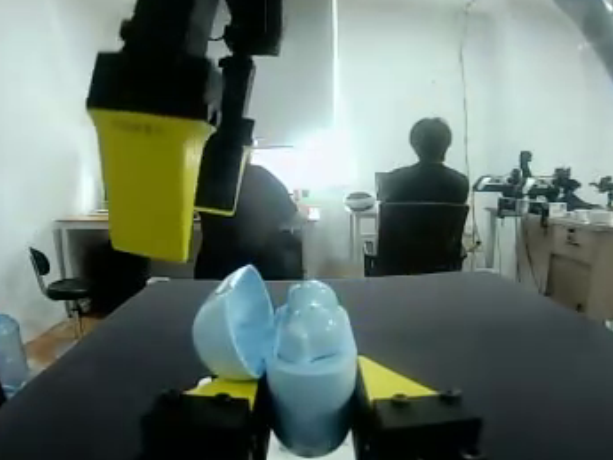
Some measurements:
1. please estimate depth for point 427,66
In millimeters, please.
2603 millimeters
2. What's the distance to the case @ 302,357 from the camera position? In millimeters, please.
99 millimeters
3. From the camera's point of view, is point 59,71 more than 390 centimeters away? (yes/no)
No
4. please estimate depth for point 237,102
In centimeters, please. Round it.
17 centimeters
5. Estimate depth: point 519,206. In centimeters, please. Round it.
201 centimeters
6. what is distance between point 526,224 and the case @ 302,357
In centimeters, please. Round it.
230 centimeters
